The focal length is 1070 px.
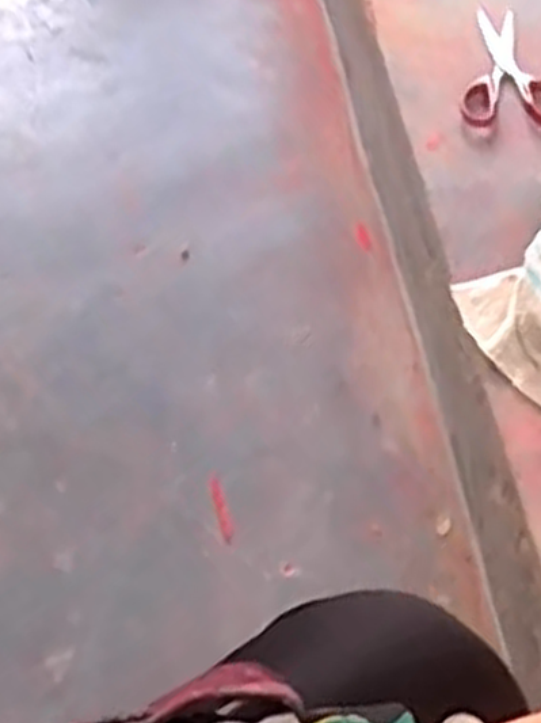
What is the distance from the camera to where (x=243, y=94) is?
3.919 ft

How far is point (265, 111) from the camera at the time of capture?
1.182 metres

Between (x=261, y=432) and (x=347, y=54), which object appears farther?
(x=347, y=54)

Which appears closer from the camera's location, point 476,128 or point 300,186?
point 476,128

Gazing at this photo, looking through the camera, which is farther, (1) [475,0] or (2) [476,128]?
(1) [475,0]

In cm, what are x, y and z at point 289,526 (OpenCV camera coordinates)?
(1.7, 14.4, 91.7)

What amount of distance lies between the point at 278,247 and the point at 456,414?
274mm

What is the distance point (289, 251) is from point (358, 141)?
16.1cm

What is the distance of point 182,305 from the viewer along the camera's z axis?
1038mm

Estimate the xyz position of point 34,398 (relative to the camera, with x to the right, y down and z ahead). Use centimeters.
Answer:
(-21.8, 3.5, 99.4)

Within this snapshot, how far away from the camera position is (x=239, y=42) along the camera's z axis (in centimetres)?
124.3

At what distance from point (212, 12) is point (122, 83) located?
145 millimetres

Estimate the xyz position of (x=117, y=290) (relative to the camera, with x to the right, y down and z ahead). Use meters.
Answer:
(-0.150, -0.069, 1.061)

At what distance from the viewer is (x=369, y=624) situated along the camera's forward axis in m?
0.388

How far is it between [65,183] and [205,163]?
149 millimetres

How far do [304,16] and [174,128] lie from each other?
8.25 inches

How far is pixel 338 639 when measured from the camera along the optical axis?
0.386 meters

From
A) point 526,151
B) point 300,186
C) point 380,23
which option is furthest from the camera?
point 300,186

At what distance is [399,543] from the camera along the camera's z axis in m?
0.896

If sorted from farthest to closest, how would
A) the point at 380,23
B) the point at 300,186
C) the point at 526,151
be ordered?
1. the point at 300,186
2. the point at 380,23
3. the point at 526,151

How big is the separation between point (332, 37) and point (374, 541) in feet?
1.982

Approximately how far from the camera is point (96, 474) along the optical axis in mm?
941

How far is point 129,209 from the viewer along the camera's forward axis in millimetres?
1118
